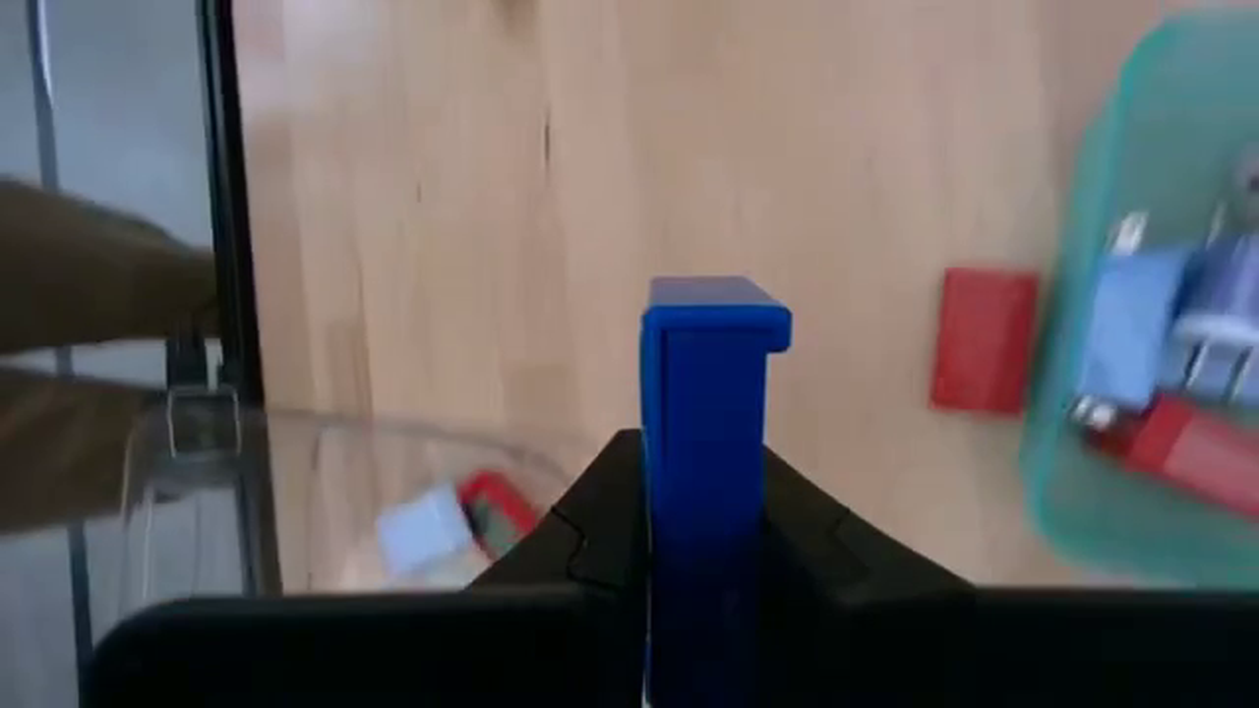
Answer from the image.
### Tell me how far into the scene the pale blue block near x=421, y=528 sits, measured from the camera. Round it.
Roughly 37 centimetres from the viewpoint.

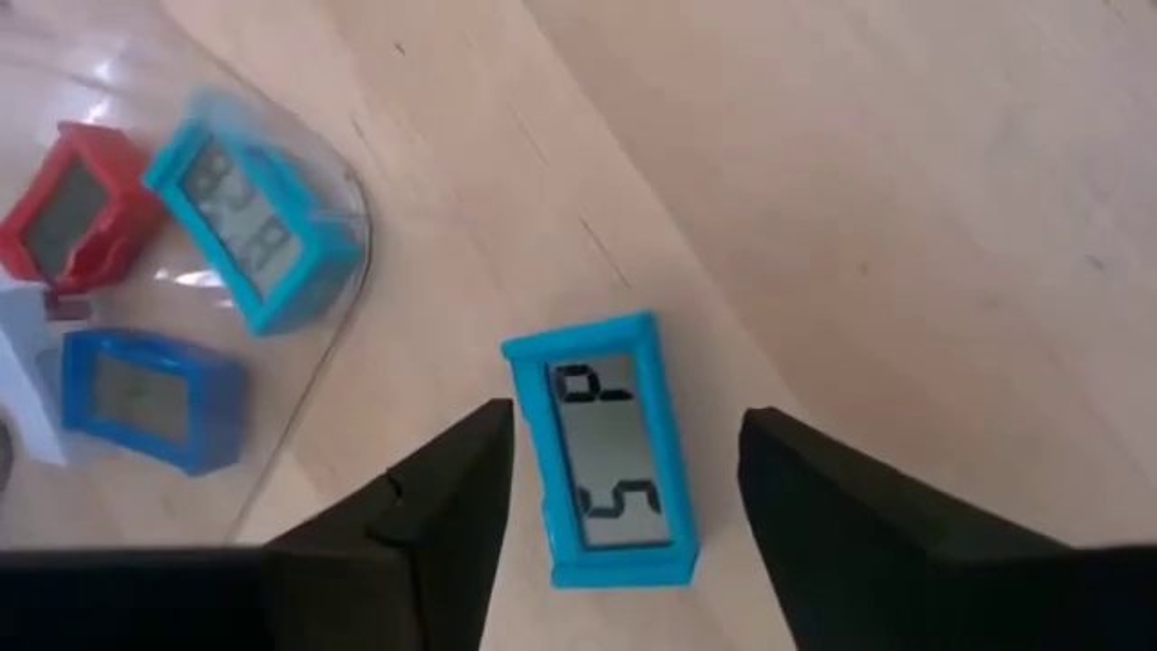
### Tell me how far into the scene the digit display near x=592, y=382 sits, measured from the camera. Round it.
Roughly 14 centimetres from the viewpoint.

